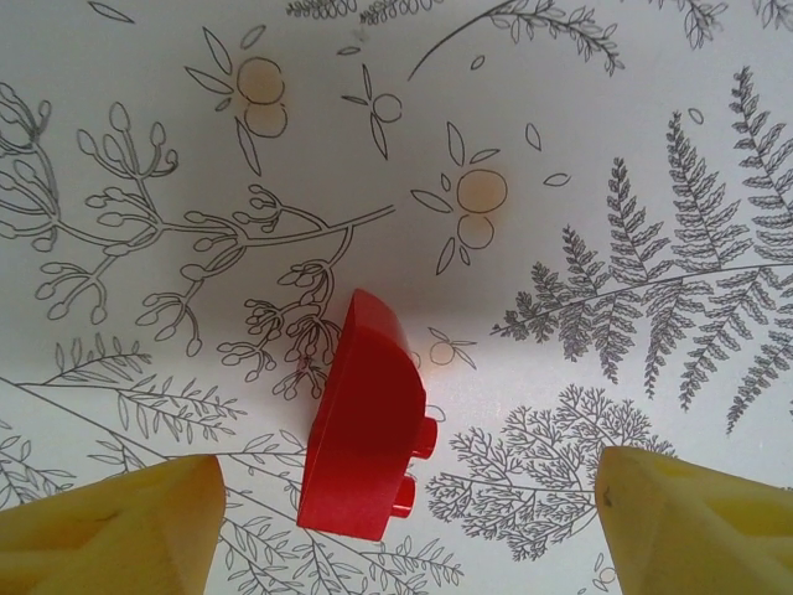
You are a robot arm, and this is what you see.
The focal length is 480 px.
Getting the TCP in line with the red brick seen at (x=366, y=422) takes 9 millimeters to the left and 6 millimeters up.
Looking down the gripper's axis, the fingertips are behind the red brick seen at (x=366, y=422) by 8 millimeters.
